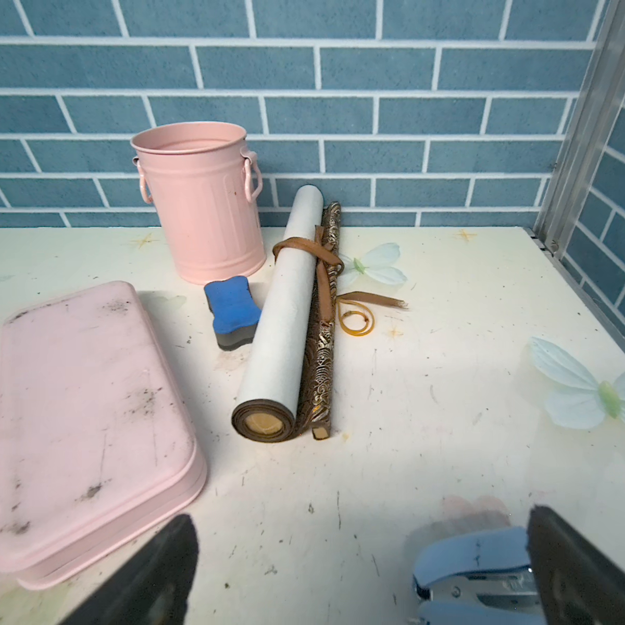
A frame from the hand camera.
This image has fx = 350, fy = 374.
**To move the blue stapler off the picture by the shortest route, should it be slid left or right?
a: left b: right**
b

**Sliding the camera sideways to centre the pink pencil case at pixel (81, 428), which way should it move, left or right?
a: right b: left**
b

**From the camera's view, if the gripper moved a little leftward, would the space between it and the blue stapler get larger or smaller?
a: smaller b: larger**
b

